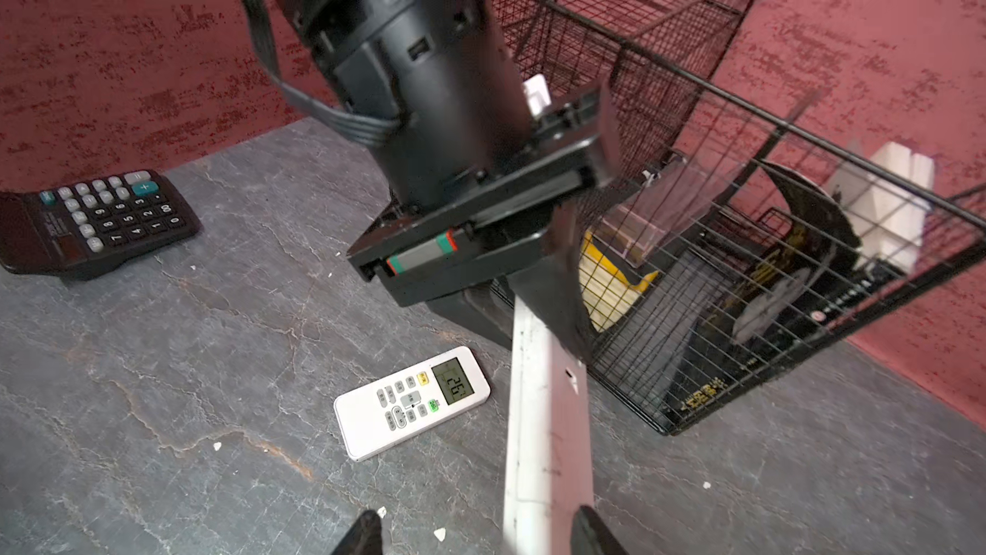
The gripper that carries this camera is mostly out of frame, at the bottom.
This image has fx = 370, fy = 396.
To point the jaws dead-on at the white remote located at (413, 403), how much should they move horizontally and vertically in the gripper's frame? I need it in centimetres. Move 4.8 cm left and 11.7 cm down.
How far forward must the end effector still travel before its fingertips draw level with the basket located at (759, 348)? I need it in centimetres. 15.9 cm more.
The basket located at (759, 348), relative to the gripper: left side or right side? The basket located at (759, 348)? right.
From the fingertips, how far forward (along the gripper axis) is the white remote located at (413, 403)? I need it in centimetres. Something like 19.5 cm.
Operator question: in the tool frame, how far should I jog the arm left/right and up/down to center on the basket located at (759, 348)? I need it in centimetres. You'd move 20.5 cm right and 4.6 cm down.
